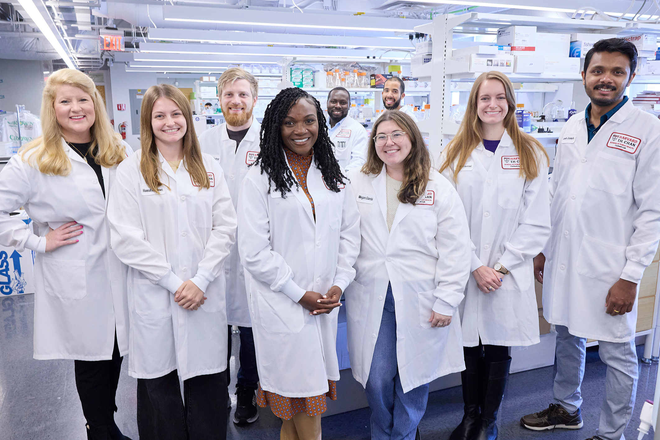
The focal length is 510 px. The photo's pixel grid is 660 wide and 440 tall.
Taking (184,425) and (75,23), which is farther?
(75,23)

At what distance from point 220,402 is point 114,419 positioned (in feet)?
2.70

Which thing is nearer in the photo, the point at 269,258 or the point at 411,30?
the point at 269,258

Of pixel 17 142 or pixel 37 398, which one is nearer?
pixel 37 398

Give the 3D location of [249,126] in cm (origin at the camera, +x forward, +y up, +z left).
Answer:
(261, 49, 42)

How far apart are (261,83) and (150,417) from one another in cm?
695

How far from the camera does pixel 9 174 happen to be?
6.10 feet

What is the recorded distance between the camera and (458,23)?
3163 mm

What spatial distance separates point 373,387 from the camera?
2.11 m

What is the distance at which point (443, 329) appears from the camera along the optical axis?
2.04 metres

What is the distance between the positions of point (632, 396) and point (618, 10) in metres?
4.60

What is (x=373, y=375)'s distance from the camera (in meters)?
2.08

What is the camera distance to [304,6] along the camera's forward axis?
9118 millimetres

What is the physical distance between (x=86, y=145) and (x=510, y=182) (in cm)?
173

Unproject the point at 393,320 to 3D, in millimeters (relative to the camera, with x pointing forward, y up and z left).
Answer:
(2060, -409, -256)

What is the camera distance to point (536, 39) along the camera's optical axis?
3224 mm

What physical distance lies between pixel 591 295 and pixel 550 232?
306 mm

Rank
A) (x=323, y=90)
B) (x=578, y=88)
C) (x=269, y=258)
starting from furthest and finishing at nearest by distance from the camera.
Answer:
(x=323, y=90) > (x=578, y=88) > (x=269, y=258)

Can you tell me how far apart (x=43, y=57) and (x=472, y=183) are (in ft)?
40.3

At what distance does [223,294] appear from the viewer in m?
2.02

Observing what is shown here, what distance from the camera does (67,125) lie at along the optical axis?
1.91 metres

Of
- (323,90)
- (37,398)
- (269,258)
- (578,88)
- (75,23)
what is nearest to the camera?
(269,258)

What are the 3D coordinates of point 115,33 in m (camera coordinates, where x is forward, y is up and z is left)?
(9.03, 3.36, 3.87)
